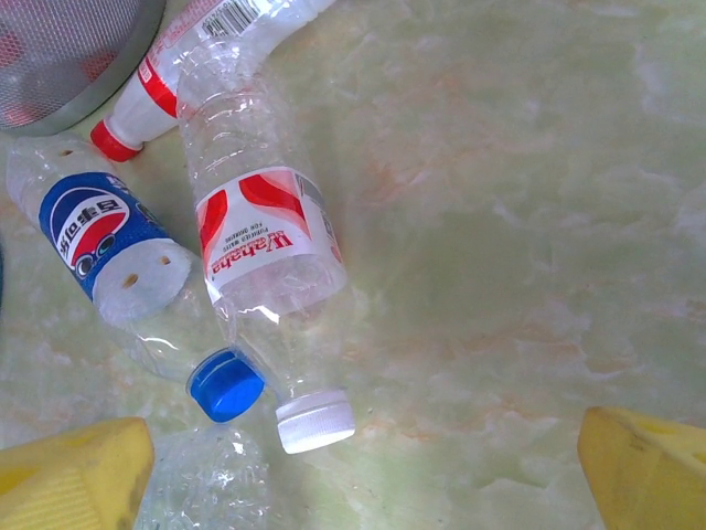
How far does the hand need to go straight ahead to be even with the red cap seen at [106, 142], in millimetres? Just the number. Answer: 243
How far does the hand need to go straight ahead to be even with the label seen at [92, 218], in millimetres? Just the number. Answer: 153
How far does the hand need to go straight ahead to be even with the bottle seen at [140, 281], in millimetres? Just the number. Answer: 114
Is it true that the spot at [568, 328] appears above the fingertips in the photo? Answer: yes
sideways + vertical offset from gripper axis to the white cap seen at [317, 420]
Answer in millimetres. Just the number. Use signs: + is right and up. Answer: [-17, -56]
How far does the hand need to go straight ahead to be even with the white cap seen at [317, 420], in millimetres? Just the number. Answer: 61
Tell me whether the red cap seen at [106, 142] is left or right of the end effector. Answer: left
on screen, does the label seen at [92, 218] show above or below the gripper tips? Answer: above
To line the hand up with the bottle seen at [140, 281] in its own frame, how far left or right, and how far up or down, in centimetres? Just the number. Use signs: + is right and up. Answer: [-10.5, -2.1]
